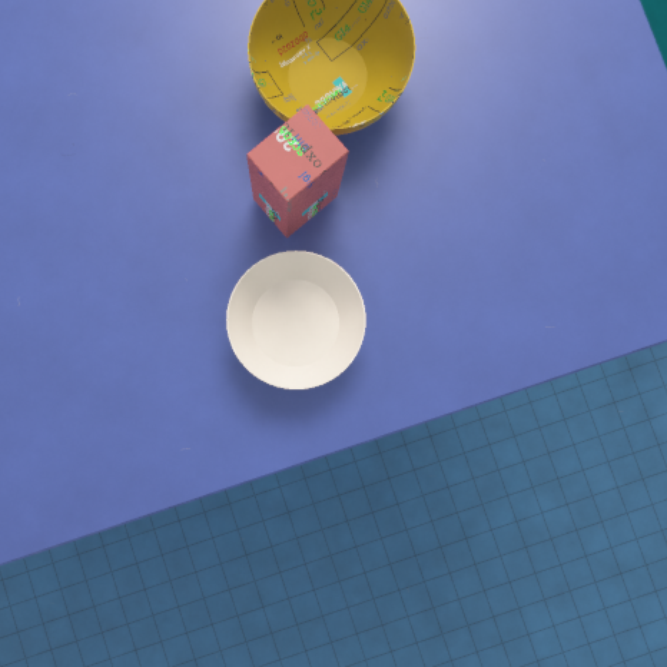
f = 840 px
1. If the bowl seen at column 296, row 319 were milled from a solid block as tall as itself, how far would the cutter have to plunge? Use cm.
3.1
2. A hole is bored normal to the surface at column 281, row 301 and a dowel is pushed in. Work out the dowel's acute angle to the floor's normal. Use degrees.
0
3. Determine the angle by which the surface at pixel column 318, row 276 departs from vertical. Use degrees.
34
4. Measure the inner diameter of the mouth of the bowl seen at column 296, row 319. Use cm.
11.2
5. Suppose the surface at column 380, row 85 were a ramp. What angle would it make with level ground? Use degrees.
43
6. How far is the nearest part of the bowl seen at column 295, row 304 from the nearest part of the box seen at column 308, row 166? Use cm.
1.8
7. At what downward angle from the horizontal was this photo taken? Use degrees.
84
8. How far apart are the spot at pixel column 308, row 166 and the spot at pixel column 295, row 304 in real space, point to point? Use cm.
15.4
